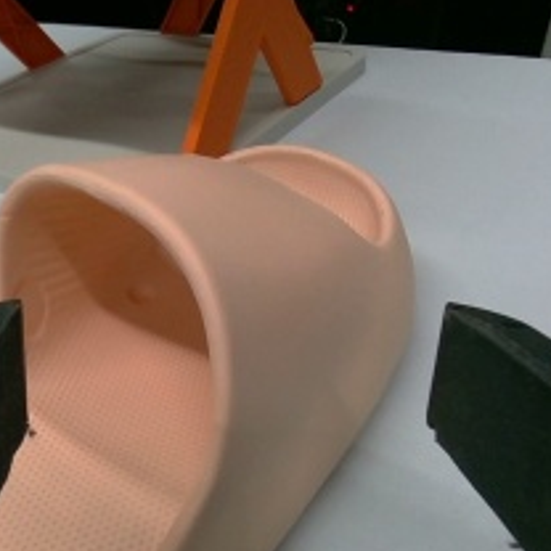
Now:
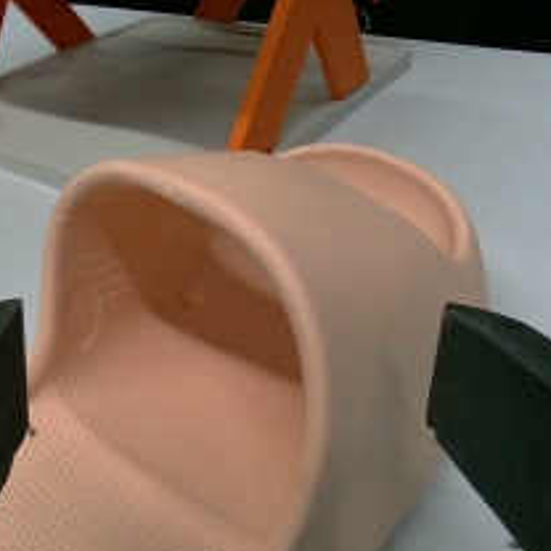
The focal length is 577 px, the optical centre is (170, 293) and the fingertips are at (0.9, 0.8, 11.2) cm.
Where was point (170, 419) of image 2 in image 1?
[118, 405]
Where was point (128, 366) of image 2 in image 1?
[78, 358]
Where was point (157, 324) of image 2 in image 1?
[106, 318]
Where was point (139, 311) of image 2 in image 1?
[87, 306]
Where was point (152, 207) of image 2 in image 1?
[93, 208]
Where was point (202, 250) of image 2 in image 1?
[150, 247]
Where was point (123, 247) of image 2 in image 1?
[68, 246]
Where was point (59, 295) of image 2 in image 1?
[6, 292]
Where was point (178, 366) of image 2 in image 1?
[128, 357]
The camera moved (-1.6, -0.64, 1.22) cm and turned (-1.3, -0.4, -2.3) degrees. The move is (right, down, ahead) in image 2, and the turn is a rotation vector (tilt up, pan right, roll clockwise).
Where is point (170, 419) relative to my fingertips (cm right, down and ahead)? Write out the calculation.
Match in image 1: (118, 405)
Lens distortion: small
Corrected for the turn = (118, 405) rotated by (1.3, 0.4, 2.3) degrees = (118, 389)
Parallax in x = 118 - 170 = -52 px
Pixels from centre = 118 - 170 = -52 px
Depth = (focal length * move right - pixels from centre * move ahead) / parallax = (577 * (-1.6) - (-52) * 1.22) / (-52) = (-923.2 - (-63.44)) / (-52) = -859.76 / (-52) = 16.5 cm
Right of the camera = (x - centre x) * depth / focal length = (170 - 170) * 16.5 / 577 = 0.0 cm
Down from the camera = (y - centre y) * depth / focal length = (419 - 293) * 16.5 / 577 = 3.6 cm
Offset = (right, down, depth) - fingertips = (0.0, 3.6, 16.5) - (0.9, 0.8, 11.2) = (-0.9, 2.8, 5.3) cm
Between the fingers? no
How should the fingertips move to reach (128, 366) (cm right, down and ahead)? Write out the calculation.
Match in image 1: (78, 358)
Lens distortion: small
Corrected for the turn = (78, 358) rotated by (1.3, 0.4, 2.3) degrees = (80, 341)
Parallax in x = 80 - 128 = -48 px
Pixels from centre = 80 - 170 = -90 px
Depth = (focal length * move right - pixels from centre * move ahead) / parallax = (577 * (-1.6) - (-90) * 1.22) / (-48) = (-923.2 - (-109.8)) / (-48) = -813.4 / (-48) = 16.9 cm
Right of the camera = (x - centre x) * depth / focal length = (128 - 170) * 16.9 / 577 = -1.2 cm
Down from the camera = (y - centre y) * depth / focal length = (366 - 293) * 16.9 / 577 = 2.1 cm
Offset = (right, down, depth) - fingertips = (-1.2, 2.1, 16.9) - (0.9, 0.8, 11.2) = (-2.1, 1.3, 5.7) cm
Between the fingers? no
